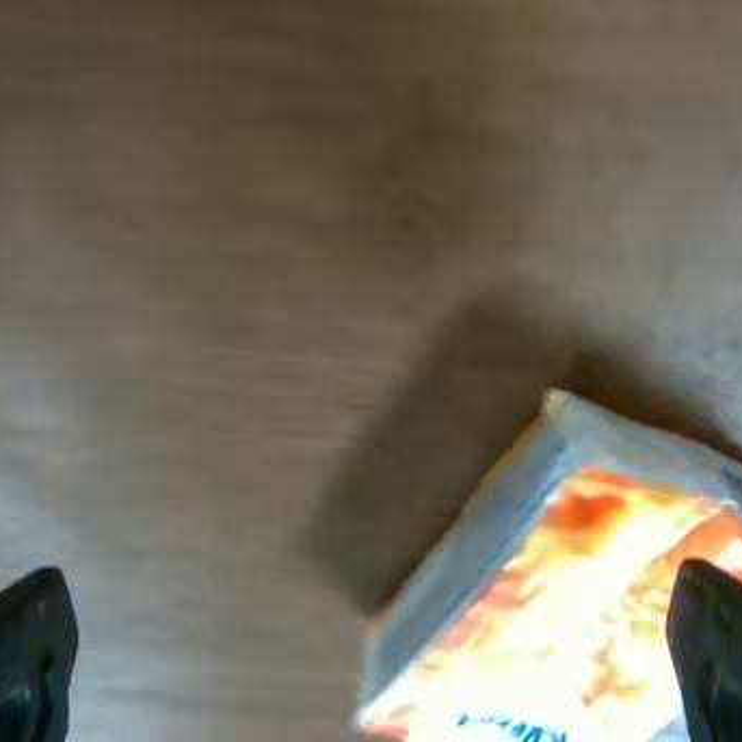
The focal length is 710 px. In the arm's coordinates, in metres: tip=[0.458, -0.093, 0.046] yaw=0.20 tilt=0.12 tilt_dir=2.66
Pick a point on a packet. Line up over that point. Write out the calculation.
Packet: at (515, 643)
Going straight down, the gripper lands at: (397, 429)
Offset right in the picture ≈ 0.024 m
Offset up in the picture ≈ -0.031 m
Picture right, in the arm's axes = (cos(yaw), sin(yaw)) = (cos(0.20), sin(0.20)) = (0.980, 0.199)
Picture up, in the arm's axes = (-sin(yaw), cos(yaw)) = (-0.199, 0.980)
Move = offset right * picture right + offset up * picture up = 0.024 * (0.980, 0.199) + (-0.031) * (-0.199, 0.980) = (0.030, -0.026) m
Goal = tip + move = (0.458, -0.093) + (0.030, -0.026) = (0.488, -0.119) m
Distance to move = sqrt(0.030^2 + (-0.026)^2) = 0.040 m
Lined up before the move (within 0.02 m)? 0.040 >= 0.02, so no
